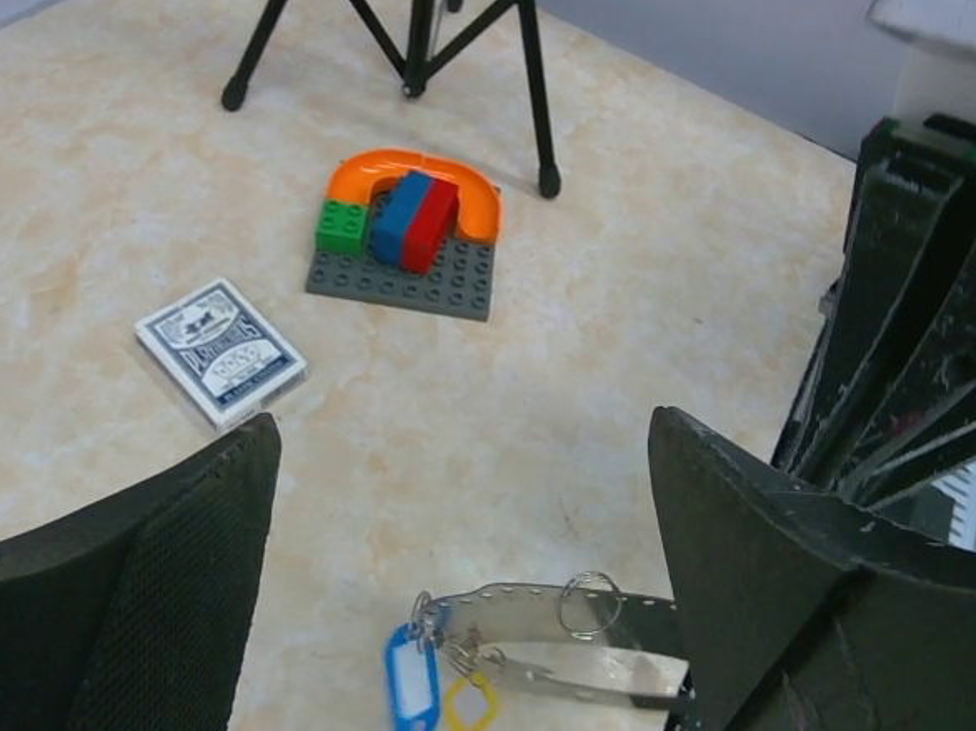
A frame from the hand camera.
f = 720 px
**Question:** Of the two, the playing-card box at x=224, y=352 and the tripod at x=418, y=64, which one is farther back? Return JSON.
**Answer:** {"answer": "tripod"}

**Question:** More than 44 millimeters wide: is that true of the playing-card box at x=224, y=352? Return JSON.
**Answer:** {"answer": true}

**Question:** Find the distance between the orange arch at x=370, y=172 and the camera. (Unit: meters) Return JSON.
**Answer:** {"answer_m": 0.53}

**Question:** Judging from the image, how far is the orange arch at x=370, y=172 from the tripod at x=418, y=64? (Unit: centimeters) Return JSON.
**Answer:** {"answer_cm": 13}

